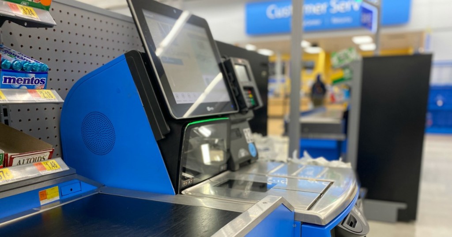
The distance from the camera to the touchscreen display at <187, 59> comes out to one hundred thirteen centimetres.
